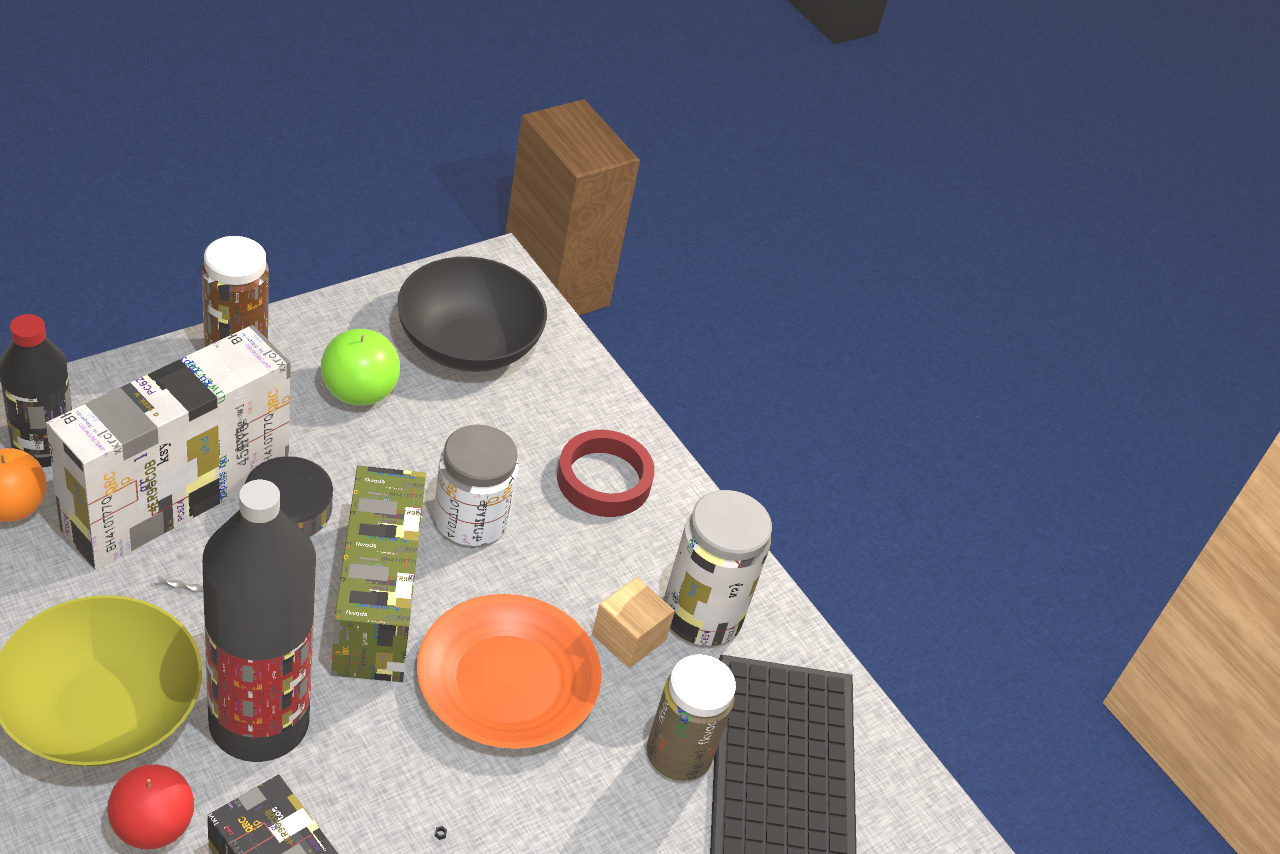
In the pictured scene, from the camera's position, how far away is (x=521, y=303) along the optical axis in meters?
1.885

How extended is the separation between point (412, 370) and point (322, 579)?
29.8 cm

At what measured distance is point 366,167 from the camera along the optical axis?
3.376 meters

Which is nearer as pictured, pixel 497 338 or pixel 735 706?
pixel 735 706

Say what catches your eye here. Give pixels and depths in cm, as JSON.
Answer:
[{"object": "box", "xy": [378, 574], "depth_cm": 152.4}]

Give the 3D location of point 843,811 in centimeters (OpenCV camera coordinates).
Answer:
(18.3, 34.6, 152.1)

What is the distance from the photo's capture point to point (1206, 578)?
2.485 meters

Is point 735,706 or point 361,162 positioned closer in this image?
point 735,706

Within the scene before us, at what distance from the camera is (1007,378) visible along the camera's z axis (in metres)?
3.267

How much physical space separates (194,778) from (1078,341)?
7.692 feet

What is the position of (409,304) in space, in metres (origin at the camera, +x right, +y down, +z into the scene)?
(-0.252, -0.134, 1.851)

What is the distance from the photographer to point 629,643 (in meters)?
1.586

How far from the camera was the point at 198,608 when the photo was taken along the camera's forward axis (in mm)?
1574

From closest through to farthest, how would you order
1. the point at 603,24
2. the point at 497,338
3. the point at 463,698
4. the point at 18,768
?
the point at 18,768 → the point at 463,698 → the point at 497,338 → the point at 603,24

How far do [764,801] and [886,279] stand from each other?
2030 mm

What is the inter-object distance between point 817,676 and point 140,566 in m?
0.650

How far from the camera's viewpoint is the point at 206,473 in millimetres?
1612

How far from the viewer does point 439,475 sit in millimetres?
1633
